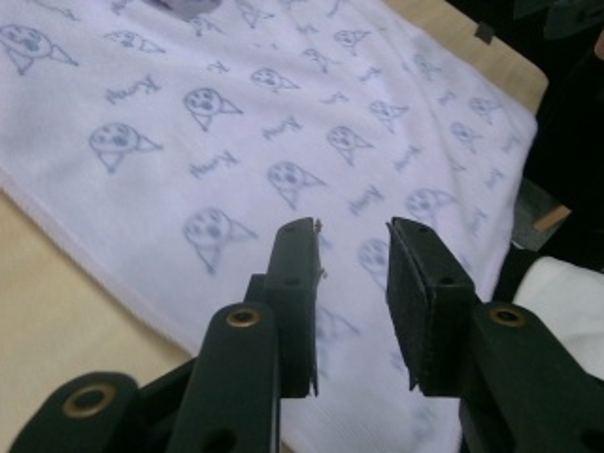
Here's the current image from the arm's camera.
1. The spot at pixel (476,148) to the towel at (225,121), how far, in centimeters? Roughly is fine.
19 cm
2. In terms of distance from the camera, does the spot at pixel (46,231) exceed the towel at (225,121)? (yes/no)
No
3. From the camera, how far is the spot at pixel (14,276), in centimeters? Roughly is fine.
14 cm
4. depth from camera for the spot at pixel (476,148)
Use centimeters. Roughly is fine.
30 cm
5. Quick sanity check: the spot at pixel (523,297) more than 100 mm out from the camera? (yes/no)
Yes
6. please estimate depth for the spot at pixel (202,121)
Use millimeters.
212 mm
